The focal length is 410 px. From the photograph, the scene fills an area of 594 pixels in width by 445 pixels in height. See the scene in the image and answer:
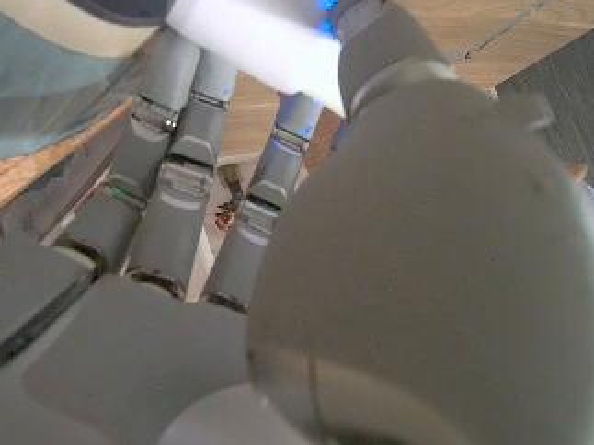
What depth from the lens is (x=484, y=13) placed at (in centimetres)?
46.8

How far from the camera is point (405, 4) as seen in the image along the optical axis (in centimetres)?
38.9

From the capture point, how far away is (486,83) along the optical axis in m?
0.732

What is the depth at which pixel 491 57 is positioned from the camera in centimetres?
61.3

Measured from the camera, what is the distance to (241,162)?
25.96 inches
